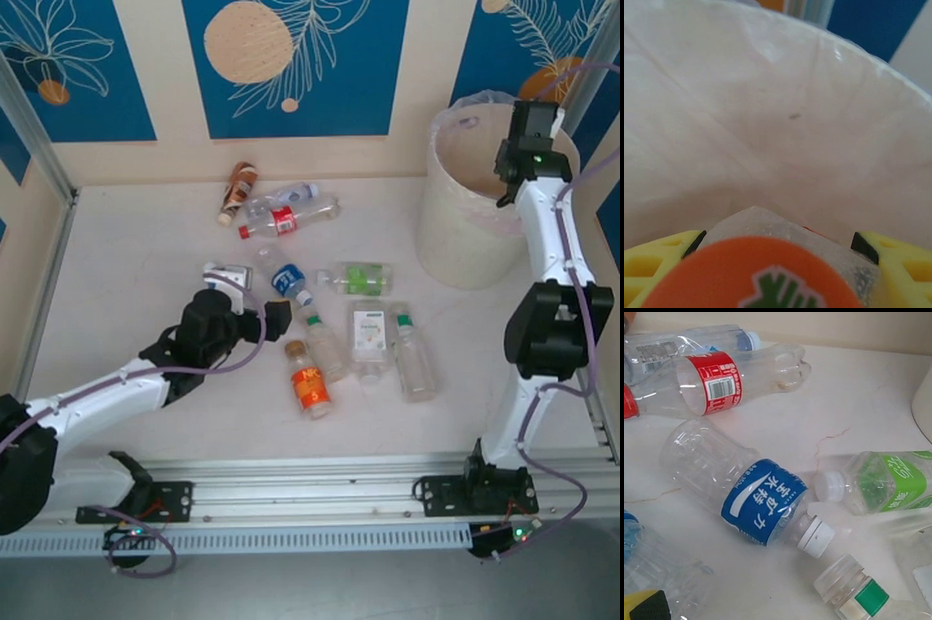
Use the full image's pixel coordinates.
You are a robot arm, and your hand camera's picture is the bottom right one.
In end-effector terms, how much left/right and up/down until the tool tip points at the red-label bottle at (712, 380)?
Answer:
left by 4.2 inches and up by 1.7 inches
how far sideways is the green-label bottle at (894, 479) from the tool tip
Answer:
right by 3.1 inches
Which direction and how far sideways to align the fingertips with the blue-label bottle at (757, 498)?
Answer:
left by 1.7 inches
Is the gripper going to be short of the green-label bottle at (894, 479) even after moving 10 inches in the direction it points? Return a boolean.
Answer:
false
Along the approach axis only, how far from the fingertips to the red-label bottle at (712, 380)?
Answer:
approx. 10.2 inches
